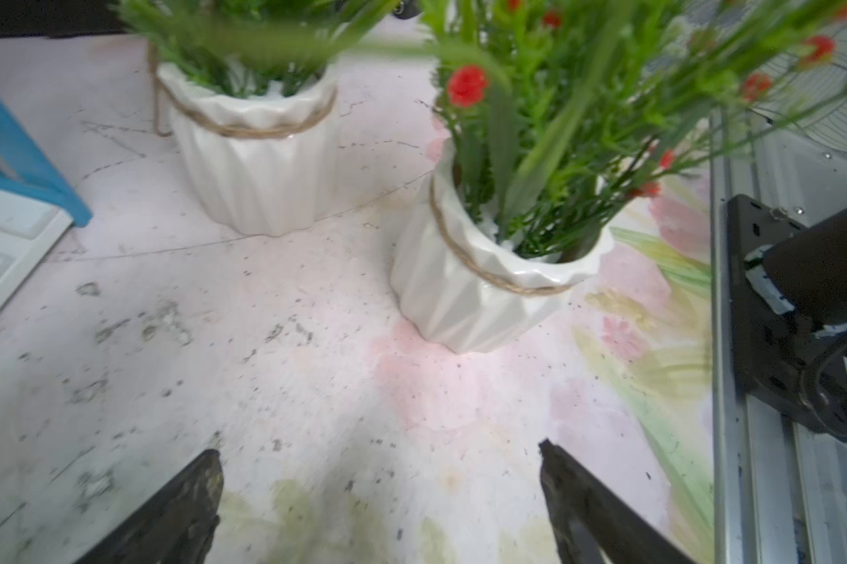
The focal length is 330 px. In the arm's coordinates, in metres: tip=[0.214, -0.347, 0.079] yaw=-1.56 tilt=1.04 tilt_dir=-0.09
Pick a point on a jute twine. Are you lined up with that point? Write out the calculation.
Jute twine: at (238, 131)
Where the gripper would land if lowered vertically: (359, 479)
Error right in the picture ≈ -0.066 m
Error up in the picture ≈ 0.122 m
Picture right, in the arm's axes = (cos(yaw), sin(yaw)) = (cos(-1.56), sin(-1.56)) = (0.011, -1.000)
Picture up, in the arm's axes = (-sin(yaw), cos(yaw)) = (1.000, 0.011)
Move = error right * picture right + error up * picture up = -0.066 * (0.011, -1.000) + 0.122 * (1.000, 0.011) = (0.121, 0.067) m
Goal = tip + move = (0.214, -0.347) + (0.121, 0.067) = (0.335, -0.280) m
Length of the move = sqrt(0.121^2 + 0.067^2) = 0.138 m
Lined up (within 0.02 m)? 0.138 >= 0.02, so no
